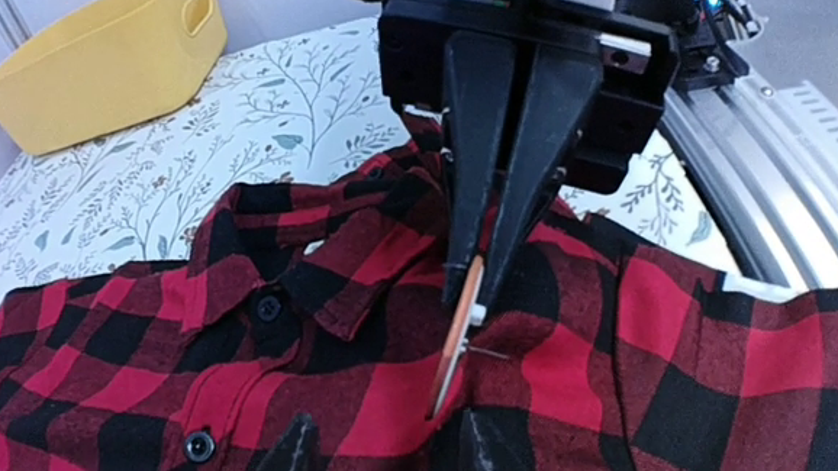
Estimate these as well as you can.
**Question:** Turn this photo upside down. Is the gripper then to the left or right of the clothing at pixel (669, 406)?
A: left
B: right
**Answer:** B: right

**Question:** After flipping this image so top swaps with bottom, is the yellow bin at pixel (118, 65) on the right or left?
A: right
B: left
**Answer:** B: left

